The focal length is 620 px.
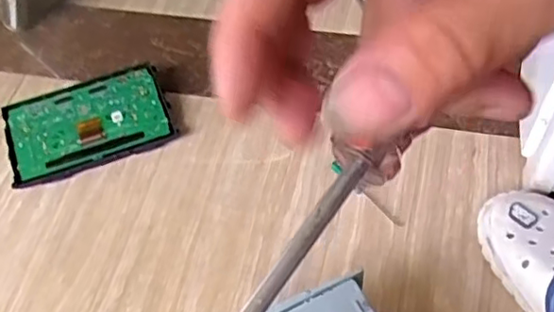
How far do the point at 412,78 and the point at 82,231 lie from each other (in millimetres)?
631

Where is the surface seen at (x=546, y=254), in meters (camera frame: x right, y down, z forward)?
(0.262, 0.096, 0.595)

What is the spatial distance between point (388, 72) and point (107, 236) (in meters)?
0.611

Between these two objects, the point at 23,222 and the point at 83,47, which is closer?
the point at 23,222

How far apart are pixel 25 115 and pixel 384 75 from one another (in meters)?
0.700

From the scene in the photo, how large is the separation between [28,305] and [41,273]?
0.117 ft

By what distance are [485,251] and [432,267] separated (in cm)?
5.8

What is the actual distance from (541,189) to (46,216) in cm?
55.6

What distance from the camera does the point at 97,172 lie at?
2.463ft

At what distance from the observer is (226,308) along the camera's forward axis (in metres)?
0.663

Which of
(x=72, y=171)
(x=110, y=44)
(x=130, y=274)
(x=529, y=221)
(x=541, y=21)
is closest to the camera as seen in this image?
(x=541, y=21)

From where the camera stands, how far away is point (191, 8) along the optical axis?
0.885 meters

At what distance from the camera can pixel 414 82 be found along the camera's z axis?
0.147 metres

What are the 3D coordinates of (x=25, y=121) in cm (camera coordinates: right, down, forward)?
(-30.4, -4.2, 76.4)

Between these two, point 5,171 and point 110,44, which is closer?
point 5,171

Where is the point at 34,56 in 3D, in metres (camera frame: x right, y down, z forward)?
(-0.334, -0.138, 0.870)

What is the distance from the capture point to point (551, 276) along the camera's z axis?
1.900 ft

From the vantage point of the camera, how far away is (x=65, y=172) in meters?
0.752

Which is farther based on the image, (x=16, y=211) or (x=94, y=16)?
(x=94, y=16)

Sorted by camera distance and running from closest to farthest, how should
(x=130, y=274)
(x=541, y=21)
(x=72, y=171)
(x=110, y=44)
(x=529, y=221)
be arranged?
(x=541, y=21)
(x=529, y=221)
(x=130, y=274)
(x=72, y=171)
(x=110, y=44)

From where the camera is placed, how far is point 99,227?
0.716 meters

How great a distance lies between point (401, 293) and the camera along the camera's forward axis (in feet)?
2.125

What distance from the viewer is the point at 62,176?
0.751 meters
